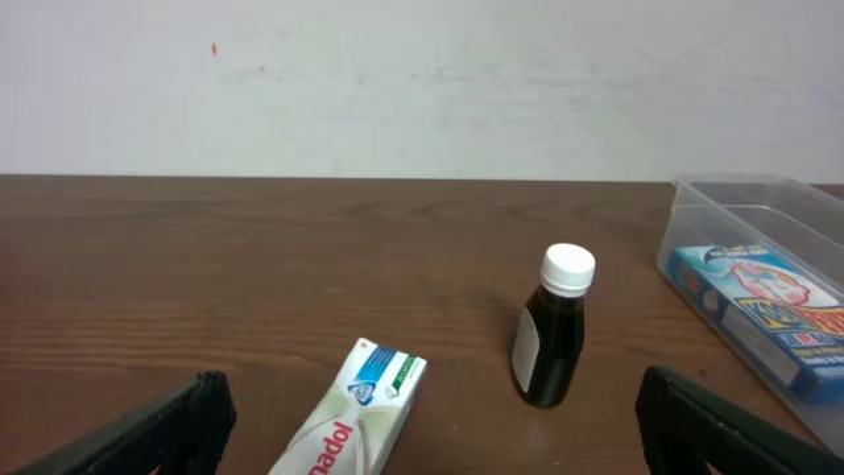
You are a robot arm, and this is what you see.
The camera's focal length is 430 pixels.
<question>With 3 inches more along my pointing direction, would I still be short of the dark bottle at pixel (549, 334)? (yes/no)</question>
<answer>yes</answer>
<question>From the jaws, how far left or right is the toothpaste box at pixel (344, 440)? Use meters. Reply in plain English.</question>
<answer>The lateral move that lines the hand up with the toothpaste box at pixel (344, 440) is 0.044 meters left.</answer>
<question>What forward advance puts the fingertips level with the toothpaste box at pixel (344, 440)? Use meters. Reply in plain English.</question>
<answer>Ignoring sideways offset, the toothpaste box at pixel (344, 440) is ahead of the fingertips along the tool axis by 0.091 meters.</answer>
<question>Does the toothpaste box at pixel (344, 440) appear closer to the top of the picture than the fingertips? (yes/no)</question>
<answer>No.</answer>
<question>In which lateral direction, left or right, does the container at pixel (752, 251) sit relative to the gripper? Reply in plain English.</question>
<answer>With respect to the fingers, the container at pixel (752, 251) is located on the right.</answer>
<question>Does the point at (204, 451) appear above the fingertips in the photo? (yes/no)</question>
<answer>No.</answer>
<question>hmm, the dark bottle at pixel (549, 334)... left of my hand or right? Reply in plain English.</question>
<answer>Relative to the gripper, the dark bottle at pixel (549, 334) is on the right.</answer>
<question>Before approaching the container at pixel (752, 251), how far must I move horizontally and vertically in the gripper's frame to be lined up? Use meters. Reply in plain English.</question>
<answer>The in-plane displacement from the gripper axis to the container at pixel (752, 251) amounts to 0.263 meters right and 0.087 meters down.</answer>
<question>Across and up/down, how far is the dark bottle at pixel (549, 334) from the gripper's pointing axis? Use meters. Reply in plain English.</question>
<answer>The sideways and vertical offset from the gripper's axis to the dark bottle at pixel (549, 334) is 0.077 meters right and 0.098 meters down.</answer>
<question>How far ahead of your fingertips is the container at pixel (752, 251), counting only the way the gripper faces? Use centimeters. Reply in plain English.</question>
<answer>Depth-wise, along the approach, the container at pixel (752, 251) lies in front of the fingers by 23.2 centimeters.</answer>
